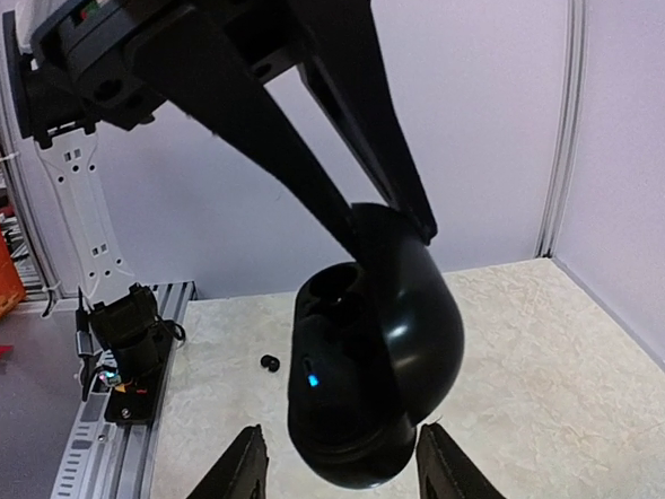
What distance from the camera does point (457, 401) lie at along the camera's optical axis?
433 mm

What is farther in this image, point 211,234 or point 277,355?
point 211,234

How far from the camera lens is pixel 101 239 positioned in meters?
0.36

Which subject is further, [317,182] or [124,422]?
[124,422]

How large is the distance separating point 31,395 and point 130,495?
0.25 meters

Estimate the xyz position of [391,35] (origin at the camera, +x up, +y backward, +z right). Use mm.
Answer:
(327, -524, 89)

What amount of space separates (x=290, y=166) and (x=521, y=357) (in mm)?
517

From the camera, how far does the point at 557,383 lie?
1.422 feet

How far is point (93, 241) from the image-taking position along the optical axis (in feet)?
1.15

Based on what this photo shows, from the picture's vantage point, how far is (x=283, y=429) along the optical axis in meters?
0.41

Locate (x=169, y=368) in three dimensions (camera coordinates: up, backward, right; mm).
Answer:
(-168, -494, -229)

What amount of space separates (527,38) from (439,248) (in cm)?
43.0

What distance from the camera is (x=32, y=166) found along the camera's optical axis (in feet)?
1.73

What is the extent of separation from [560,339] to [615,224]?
24.0cm

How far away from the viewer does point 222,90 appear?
0.07 m

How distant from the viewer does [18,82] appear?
0.24 m

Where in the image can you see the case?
[369, 360]

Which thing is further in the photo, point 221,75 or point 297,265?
point 297,265
